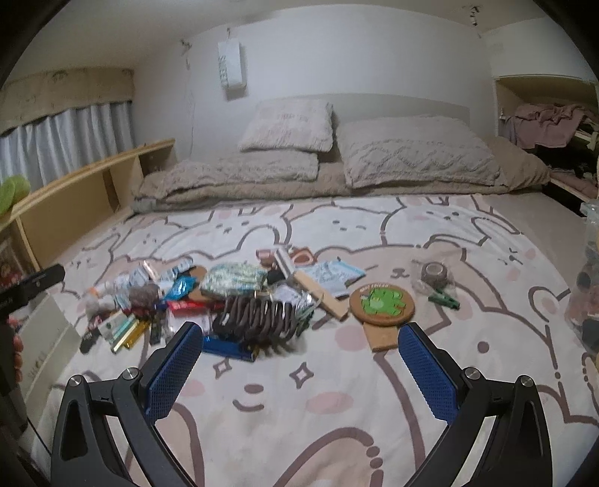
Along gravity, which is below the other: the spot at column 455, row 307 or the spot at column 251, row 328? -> It's the spot at column 455, row 307.
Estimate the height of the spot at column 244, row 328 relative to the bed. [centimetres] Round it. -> It's 4 cm up.
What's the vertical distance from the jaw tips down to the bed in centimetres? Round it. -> The tips are 14 cm up.
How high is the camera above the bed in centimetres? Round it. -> The camera is at 24 cm.
